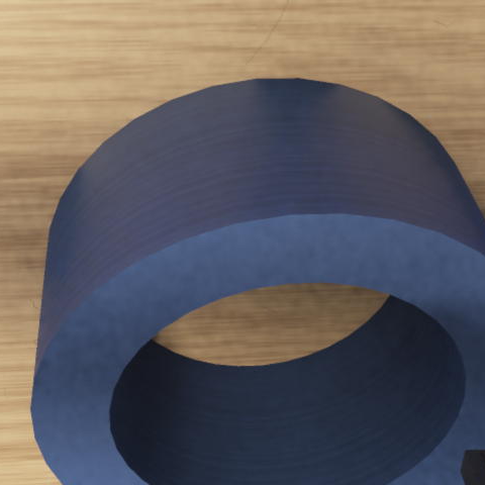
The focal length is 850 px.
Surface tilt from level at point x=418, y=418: 90 degrees
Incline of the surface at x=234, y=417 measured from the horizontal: 90 degrees
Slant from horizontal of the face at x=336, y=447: 90 degrees
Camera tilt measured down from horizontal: 50 degrees
